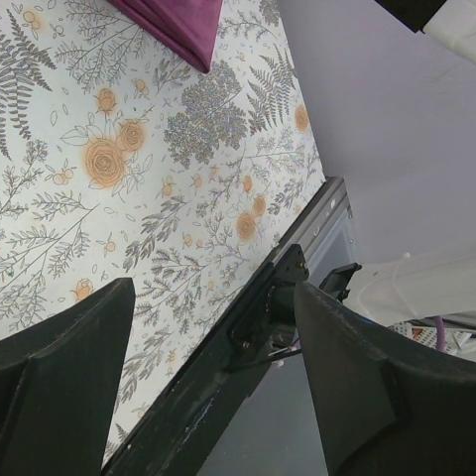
Along the viewing direction, how far away is the purple napkin @ (180, 24)? Tell me briefly.
=> Close to 38.6 cm.
Is the purple napkin @ (180, 24) leftward or rightward of the gripper? Tell me briefly.
=> Should be left.
